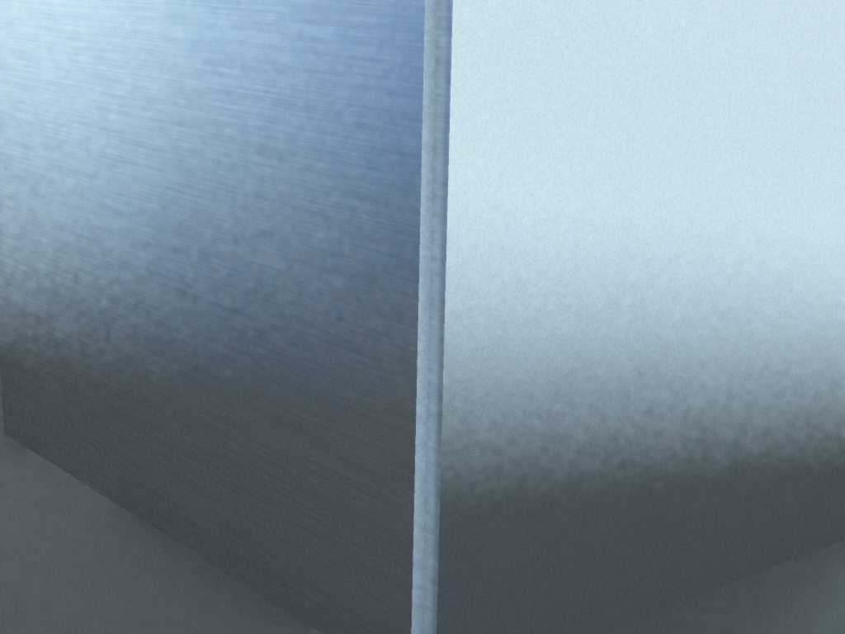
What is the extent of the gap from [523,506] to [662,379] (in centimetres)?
5.7

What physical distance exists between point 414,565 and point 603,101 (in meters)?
0.127

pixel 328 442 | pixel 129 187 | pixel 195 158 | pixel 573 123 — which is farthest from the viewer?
pixel 129 187

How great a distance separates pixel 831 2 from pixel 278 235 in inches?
6.78

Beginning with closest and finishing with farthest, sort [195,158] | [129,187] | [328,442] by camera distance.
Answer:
[328,442]
[195,158]
[129,187]

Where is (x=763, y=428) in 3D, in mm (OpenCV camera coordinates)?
(103, 33, 449)

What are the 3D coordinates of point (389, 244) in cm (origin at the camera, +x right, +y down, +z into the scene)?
(-0.8, -1.8, 36.7)

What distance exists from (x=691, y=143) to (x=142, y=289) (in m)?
0.179

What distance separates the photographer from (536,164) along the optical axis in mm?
368

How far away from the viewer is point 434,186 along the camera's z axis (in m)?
0.356

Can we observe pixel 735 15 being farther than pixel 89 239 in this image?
No

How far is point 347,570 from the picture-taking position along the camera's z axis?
401 millimetres

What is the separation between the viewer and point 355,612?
40.1 cm

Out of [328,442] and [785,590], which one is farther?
[785,590]

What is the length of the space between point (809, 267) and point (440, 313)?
0.142 meters

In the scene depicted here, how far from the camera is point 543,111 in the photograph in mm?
366

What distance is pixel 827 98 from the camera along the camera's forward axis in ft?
1.431

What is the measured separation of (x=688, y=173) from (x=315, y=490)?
133mm

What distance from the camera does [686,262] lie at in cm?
41.1

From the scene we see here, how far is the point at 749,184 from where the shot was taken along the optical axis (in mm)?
422

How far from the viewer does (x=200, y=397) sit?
1.481ft

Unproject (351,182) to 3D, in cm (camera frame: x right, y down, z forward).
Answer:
(-1.8, -3.4, 37.6)
